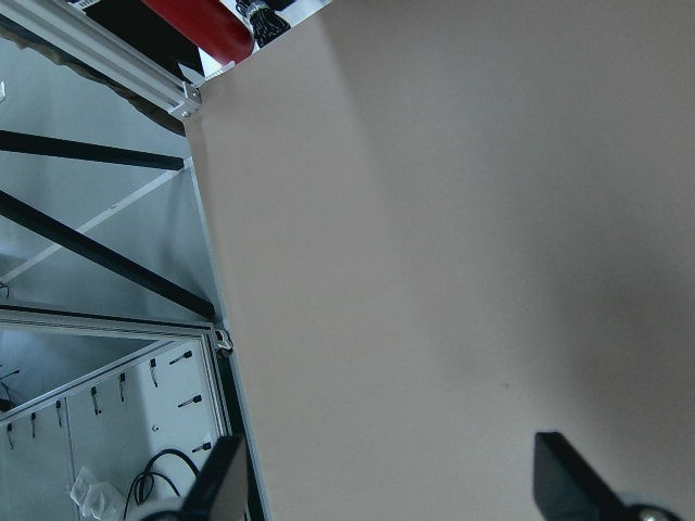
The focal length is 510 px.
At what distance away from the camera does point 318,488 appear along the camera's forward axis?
0.472m

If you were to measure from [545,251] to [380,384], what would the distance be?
187 mm

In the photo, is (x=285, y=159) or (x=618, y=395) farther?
(x=285, y=159)

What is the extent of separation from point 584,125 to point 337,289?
26.5 centimetres

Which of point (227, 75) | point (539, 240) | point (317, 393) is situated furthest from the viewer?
point (227, 75)

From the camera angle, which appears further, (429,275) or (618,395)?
(429,275)

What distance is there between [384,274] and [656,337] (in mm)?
226

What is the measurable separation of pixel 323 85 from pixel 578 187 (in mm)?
287

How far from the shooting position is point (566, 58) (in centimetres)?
44.4

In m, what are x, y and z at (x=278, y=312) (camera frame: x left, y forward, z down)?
(0.072, 0.524, 0.051)

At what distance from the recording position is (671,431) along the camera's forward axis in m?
0.361

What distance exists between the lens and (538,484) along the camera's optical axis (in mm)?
138

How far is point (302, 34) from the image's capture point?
0.575m

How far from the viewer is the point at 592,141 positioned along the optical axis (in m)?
0.422

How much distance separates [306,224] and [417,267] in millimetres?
131

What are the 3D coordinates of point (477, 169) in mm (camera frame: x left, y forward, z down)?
(-118, 461, -85)

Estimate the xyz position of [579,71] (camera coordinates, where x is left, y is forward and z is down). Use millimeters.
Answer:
(-200, 437, -167)

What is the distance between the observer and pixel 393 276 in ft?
1.568

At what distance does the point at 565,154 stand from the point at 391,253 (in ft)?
0.571

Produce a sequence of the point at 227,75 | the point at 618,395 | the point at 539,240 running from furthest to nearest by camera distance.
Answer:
the point at 227,75, the point at 539,240, the point at 618,395

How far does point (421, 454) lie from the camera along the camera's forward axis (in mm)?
437

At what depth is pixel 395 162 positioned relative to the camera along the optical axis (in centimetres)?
49.8

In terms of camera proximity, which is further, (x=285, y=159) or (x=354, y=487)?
(x=285, y=159)
